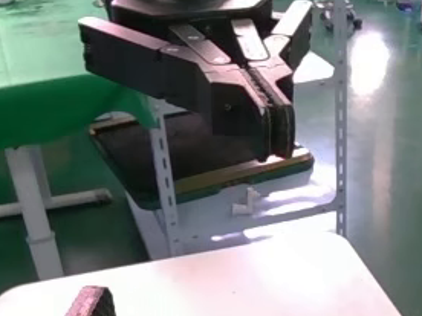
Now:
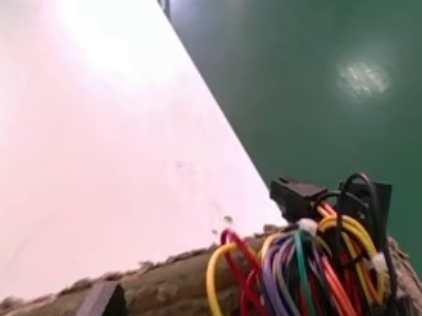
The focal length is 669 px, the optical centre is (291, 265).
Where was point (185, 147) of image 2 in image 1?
out of view
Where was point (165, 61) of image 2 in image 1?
[370, 299]
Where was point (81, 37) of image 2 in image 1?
[311, 285]
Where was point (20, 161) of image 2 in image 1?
out of view
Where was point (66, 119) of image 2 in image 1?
out of view
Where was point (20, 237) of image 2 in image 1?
out of view
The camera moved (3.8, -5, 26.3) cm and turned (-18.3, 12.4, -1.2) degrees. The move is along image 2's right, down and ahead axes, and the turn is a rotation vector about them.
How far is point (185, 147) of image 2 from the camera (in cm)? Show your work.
In image 1: out of view, so can't triangulate
Estimated depth ≈ 63.3 cm
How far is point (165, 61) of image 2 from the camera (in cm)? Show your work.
In image 1: (370, 299)
Lens distortion: small
Corrected for the turn = (370, 299) rotated by (18.3, -12.4, 1.2) degrees = (225, 80)
Shift in x = 225 − 165 = 60 px
Pixels from centre = 225 − 291 = -66 px
Depth = (focal length × move right − pixels from centre × move ahead) / shift = (669 × 3.8 − (-66) × 26.3) / 60 = (2542.2 − (-1735.8)) / 60 = 4278 / 60 = 71.3 cm
